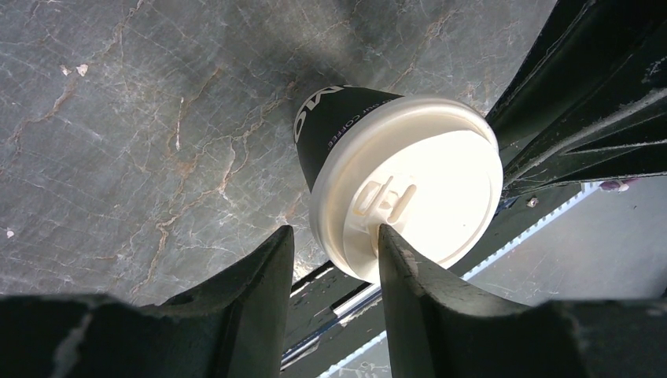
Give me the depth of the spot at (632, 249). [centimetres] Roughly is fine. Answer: 46 centimetres
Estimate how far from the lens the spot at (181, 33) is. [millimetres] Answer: 186 millimetres
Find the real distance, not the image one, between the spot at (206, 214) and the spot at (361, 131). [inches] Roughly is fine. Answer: 6 inches
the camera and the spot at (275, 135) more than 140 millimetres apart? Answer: yes
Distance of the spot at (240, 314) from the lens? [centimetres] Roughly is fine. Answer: 7 centimetres
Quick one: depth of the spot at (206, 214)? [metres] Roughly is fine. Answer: 0.24 metres
